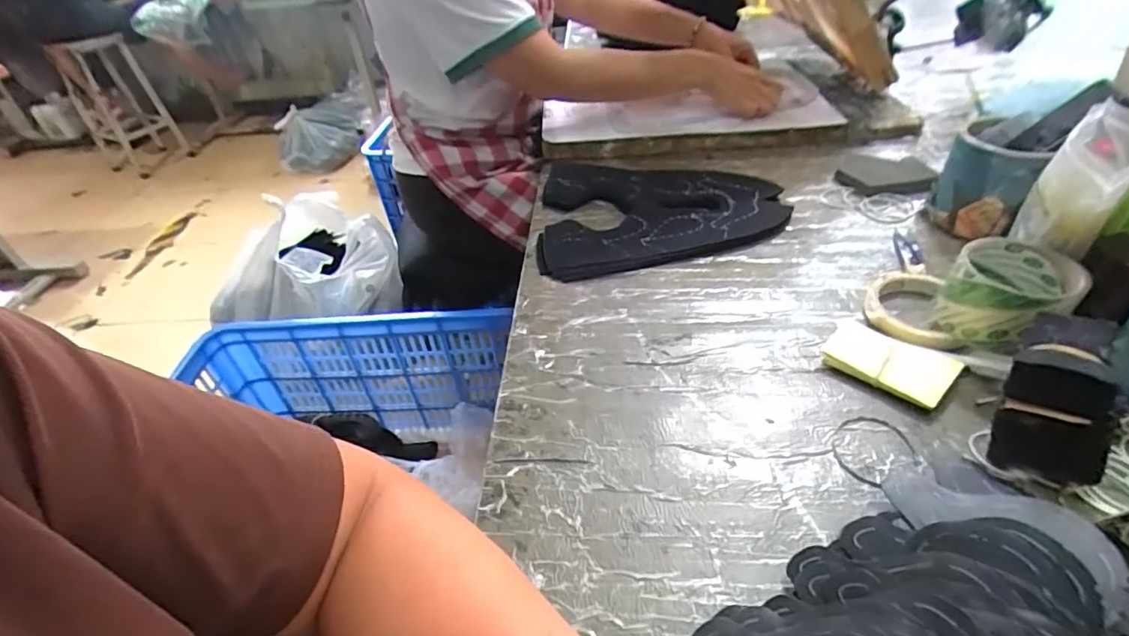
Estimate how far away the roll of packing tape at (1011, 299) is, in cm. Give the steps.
Endpoints: (937, 292), (1088, 292)
Physical size ≈ 12.9 cm
Apparent size = 1088 - 937 = 151 px
Focal length ≈ 550 px
Distance from the camera = focal length × physical size / apparent size = 550 × 12.9 / 151 = 47.0 cm
